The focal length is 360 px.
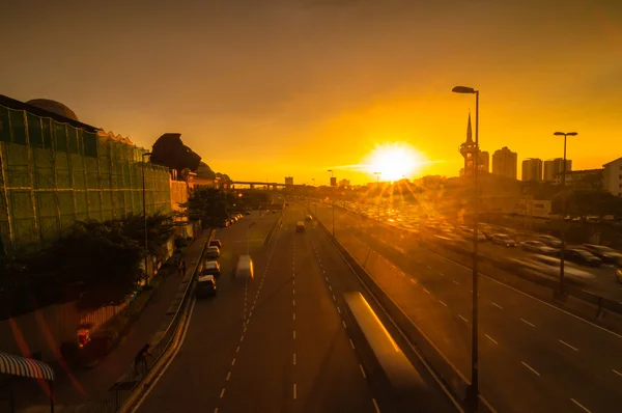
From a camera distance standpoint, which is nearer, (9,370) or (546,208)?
(9,370)

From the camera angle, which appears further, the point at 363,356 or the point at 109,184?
the point at 109,184

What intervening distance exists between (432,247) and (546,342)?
32.9 meters

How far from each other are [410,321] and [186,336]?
1393cm

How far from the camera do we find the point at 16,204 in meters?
18.4

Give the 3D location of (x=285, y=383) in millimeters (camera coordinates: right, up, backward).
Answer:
(-1163, -8093, -16469)

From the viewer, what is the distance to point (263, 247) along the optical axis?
57.9 m

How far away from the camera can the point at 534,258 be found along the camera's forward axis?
1608 inches

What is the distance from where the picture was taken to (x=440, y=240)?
178 ft

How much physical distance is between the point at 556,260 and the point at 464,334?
79.5 feet

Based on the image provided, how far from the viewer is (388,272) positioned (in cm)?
3888

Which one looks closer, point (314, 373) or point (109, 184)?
point (314, 373)

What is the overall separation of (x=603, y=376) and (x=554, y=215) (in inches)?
2630

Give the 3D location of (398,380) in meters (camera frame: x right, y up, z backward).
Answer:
(3.12, -6.18, -12.80)

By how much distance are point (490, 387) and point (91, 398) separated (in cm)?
1726

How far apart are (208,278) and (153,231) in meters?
6.32

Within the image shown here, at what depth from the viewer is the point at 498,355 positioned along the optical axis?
18281mm

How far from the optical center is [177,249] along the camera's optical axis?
53.2 meters

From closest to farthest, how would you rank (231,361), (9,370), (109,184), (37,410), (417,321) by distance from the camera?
(9,370) → (37,410) → (231,361) → (417,321) → (109,184)

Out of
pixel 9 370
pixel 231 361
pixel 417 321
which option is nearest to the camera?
pixel 9 370

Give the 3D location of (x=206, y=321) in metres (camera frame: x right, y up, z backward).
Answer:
(-7.41, -8.15, -25.58)

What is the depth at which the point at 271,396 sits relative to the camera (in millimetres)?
15336

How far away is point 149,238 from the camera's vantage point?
31297mm
